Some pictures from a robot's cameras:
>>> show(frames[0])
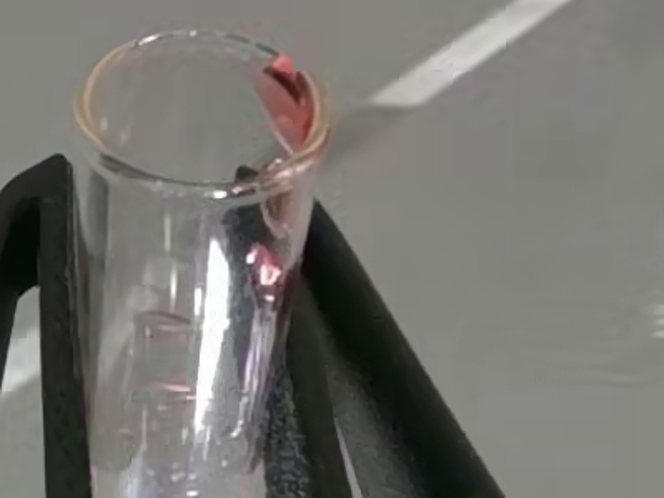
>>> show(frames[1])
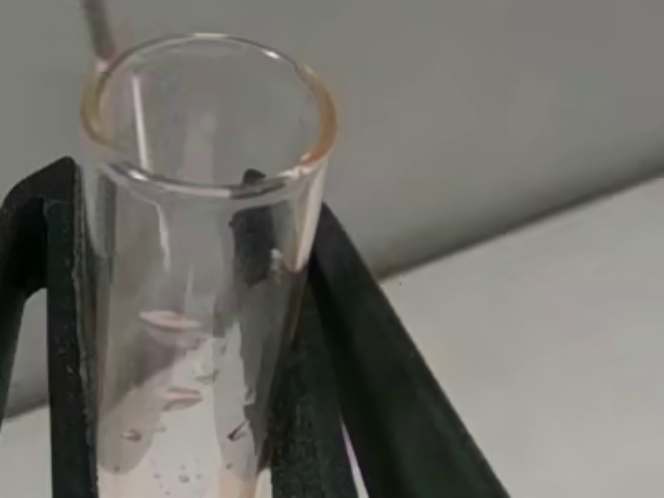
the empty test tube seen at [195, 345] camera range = 0.106 meters
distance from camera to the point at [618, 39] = 0.414 meters
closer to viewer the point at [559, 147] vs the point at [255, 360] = the point at [255, 360]
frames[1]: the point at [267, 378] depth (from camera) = 0.112 meters
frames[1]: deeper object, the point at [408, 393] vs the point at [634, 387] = the point at [634, 387]
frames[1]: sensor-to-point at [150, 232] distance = 0.098 meters
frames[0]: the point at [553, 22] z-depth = 0.438 meters
